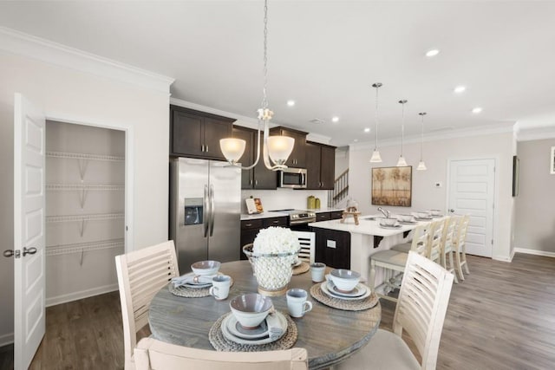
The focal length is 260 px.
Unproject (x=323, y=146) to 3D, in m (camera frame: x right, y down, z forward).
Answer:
(1.07, -0.90, 6.00)

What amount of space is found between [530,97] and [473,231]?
298 cm

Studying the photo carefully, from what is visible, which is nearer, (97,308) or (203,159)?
(97,308)

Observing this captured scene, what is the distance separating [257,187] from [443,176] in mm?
4250

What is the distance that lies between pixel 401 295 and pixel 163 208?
8.64ft

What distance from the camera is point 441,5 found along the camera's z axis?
178 cm

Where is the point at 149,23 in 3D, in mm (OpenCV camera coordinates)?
(-994, -1254, 2021)

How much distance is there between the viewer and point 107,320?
2.67 m

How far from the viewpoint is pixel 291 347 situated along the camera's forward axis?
0.99 meters

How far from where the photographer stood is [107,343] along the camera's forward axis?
2.28 meters

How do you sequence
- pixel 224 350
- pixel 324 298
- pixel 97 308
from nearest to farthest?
pixel 224 350, pixel 324 298, pixel 97 308

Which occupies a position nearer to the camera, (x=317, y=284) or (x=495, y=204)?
(x=317, y=284)

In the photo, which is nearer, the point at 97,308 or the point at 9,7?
the point at 9,7

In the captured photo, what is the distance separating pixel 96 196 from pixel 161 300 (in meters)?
2.60

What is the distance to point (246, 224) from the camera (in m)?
4.07

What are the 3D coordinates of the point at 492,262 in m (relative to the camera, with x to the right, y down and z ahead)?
(4.09, 1.49, 4.95)

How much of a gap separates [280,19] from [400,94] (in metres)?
2.22

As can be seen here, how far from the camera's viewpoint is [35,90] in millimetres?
2344

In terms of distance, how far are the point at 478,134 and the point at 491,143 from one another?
0.29m

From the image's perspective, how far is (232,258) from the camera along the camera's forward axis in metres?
3.73

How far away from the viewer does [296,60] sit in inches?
101

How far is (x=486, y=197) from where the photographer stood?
5301 mm

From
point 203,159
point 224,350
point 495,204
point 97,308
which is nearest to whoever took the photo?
point 224,350
